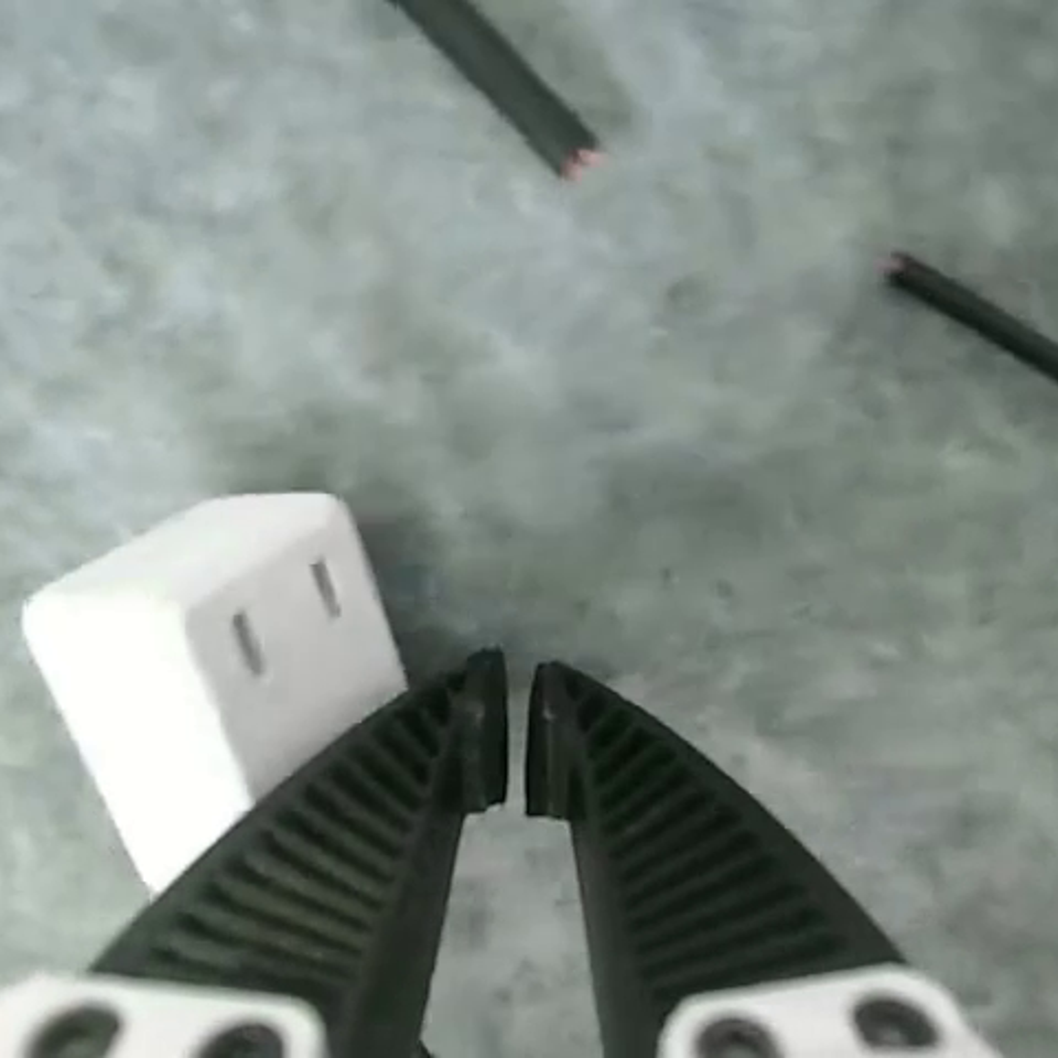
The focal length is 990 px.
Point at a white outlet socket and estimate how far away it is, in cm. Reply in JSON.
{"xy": [223, 662], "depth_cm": 9.5}
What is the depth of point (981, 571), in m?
0.123
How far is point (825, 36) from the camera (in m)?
0.106
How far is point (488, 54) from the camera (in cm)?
9.8
